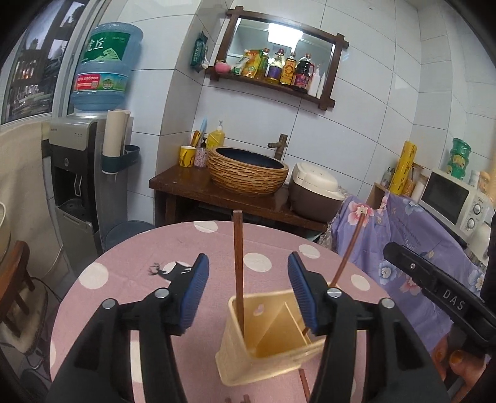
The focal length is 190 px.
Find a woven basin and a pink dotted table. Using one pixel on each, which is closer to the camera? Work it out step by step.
Woven basin: pixel (248, 170), depth ~ 72.6 cm
Pink dotted table: pixel (130, 272), depth ~ 31.0 cm
Comparison: 31.0 < 72.6
Closer to the camera: pink dotted table
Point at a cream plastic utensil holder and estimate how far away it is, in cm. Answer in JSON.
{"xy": [266, 341], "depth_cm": 21.4}
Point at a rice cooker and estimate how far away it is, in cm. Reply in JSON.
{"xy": [313, 188], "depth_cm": 68.7}
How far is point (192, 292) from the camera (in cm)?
8.4
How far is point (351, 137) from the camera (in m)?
1.030
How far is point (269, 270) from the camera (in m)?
0.435
